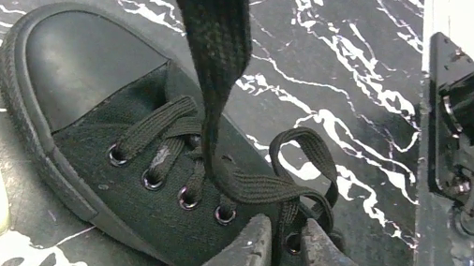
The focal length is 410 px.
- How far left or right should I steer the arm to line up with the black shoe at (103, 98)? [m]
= 0.072 to the left
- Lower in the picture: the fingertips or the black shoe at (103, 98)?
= the fingertips
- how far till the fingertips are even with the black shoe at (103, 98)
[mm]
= 45
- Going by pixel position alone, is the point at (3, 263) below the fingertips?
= yes
